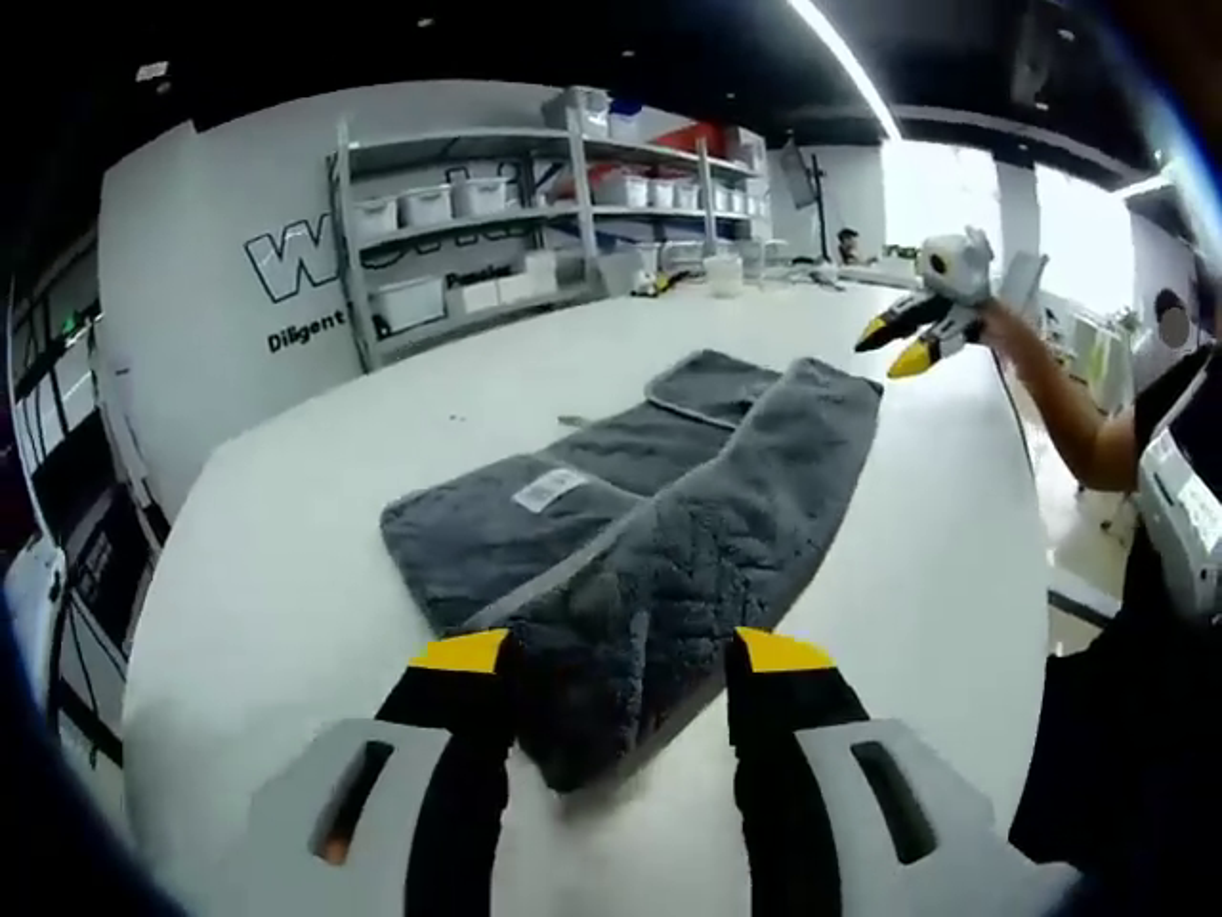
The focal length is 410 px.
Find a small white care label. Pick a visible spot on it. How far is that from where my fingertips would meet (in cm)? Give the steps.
Where the fingertips would meet: pixel (611, 615), depth ≈ 12.4 cm
Small white care label: pixel (548, 490), depth ≈ 28.9 cm
Ahead = object depth - fingertip depth = 28.9 - 12.4 = 16.5 cm
Right of the fingertips ≈ -4.8 cm
Down from the fingertips ≈ -2.8 cm
Distance = √(ahead² + right² + down²) = √(16.5² + (-4.8)² + (-2.8)²) = 17.4 cm
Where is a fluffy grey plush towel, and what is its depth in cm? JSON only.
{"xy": [650, 526], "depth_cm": 17.8}
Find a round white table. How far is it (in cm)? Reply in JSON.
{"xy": [287, 574], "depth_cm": 23.3}
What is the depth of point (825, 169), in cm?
415.5
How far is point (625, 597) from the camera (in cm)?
14.7
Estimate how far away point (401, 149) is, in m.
1.554
